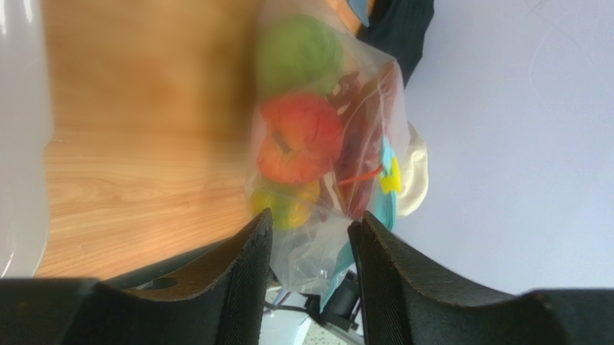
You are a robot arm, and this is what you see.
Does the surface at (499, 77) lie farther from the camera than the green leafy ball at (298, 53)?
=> yes
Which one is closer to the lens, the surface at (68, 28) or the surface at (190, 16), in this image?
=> the surface at (68, 28)
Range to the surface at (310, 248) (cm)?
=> 23.4cm
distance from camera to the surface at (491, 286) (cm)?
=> 72.0cm
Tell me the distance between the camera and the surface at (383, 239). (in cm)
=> 10.7cm
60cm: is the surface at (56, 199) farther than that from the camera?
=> no
